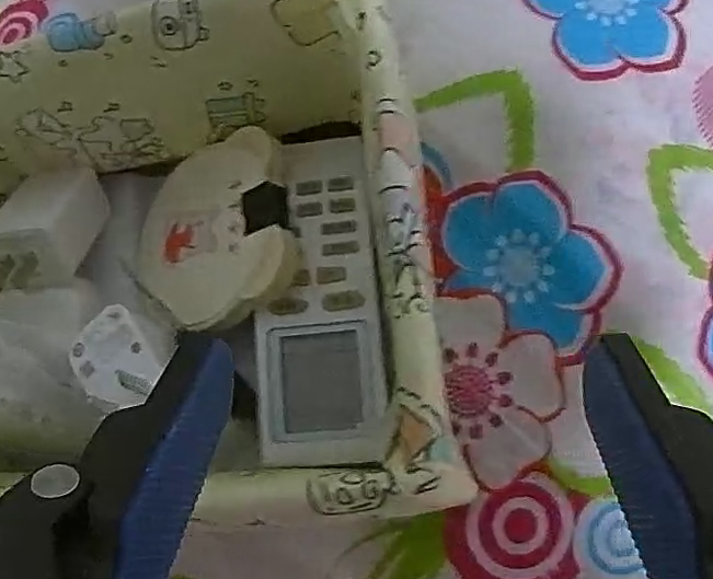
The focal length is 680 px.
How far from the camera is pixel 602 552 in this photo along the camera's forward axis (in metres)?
0.218

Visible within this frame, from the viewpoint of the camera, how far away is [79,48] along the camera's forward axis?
0.202 metres

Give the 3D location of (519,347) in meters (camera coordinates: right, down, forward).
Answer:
(0.060, 0.022, 0.245)

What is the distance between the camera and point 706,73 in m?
0.263

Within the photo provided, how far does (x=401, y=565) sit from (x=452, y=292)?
10.4cm

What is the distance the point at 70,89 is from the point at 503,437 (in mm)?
198

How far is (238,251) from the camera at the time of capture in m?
0.231

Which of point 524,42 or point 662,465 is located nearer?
point 662,465

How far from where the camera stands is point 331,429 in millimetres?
220

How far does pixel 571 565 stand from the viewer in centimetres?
21.9

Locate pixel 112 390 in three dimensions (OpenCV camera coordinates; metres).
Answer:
(-0.075, 0.033, 0.199)

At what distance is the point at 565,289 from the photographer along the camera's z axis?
248 millimetres

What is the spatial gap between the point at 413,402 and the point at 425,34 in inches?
7.97

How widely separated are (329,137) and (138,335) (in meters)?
0.110

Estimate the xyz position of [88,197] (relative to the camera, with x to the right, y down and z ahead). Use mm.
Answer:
(-111, -34, 261)

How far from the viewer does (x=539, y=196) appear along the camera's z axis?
260 mm

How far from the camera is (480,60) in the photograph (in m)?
0.283

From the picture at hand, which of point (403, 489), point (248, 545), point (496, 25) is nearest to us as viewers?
point (403, 489)

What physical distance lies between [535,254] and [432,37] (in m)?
0.114

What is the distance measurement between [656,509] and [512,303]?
6.69 inches

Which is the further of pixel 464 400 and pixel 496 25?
pixel 496 25

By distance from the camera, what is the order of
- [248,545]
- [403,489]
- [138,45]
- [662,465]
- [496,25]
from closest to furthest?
[662,465] < [403,489] < [138,45] < [248,545] < [496,25]

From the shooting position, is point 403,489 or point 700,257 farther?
point 700,257
